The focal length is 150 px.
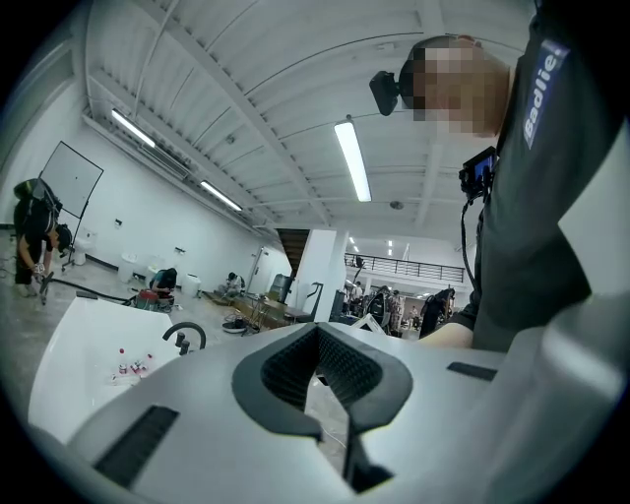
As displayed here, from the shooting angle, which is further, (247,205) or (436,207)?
(247,205)

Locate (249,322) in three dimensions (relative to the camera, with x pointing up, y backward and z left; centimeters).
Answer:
(-158.2, -294.2, 146.5)

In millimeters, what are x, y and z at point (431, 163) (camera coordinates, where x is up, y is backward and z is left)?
(996, -1296, -1319)

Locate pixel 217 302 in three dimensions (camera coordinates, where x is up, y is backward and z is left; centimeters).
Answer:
(-146.6, -362.8, 279.2)

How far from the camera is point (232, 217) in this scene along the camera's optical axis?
4338mm

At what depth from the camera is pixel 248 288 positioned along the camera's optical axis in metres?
4.819

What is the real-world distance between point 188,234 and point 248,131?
3450 millimetres

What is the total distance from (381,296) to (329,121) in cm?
233.2

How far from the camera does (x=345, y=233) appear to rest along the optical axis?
10.769 feet

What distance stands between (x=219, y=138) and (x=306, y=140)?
1533 mm

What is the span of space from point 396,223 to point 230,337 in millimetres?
3808

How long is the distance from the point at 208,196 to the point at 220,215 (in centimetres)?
75.2

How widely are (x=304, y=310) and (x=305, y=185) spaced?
9.534ft

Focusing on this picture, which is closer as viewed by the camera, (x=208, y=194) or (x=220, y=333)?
(x=220, y=333)

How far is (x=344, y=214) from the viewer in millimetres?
3299

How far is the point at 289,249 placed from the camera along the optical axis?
4.819 m

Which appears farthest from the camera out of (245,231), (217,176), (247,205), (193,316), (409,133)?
(245,231)

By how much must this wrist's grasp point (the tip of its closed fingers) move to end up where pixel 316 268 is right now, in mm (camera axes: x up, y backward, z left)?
(-400, -3754, -8)

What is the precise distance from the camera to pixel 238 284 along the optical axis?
4.335 metres

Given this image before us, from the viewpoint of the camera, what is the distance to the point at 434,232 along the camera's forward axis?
2444 millimetres

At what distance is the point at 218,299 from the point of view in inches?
149.00

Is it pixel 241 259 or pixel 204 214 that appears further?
pixel 241 259

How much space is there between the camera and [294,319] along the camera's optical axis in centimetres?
317.3

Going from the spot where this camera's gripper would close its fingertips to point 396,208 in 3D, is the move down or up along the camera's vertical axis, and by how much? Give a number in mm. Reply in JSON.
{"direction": "up", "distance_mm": 677}

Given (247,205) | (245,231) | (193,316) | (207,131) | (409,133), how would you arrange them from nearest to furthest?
(409,133)
(207,131)
(193,316)
(247,205)
(245,231)

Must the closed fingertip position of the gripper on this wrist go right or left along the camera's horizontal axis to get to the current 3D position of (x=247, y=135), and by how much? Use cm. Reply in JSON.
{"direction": "left", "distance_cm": 102.6}

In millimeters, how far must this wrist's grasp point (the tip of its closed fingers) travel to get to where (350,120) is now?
1649
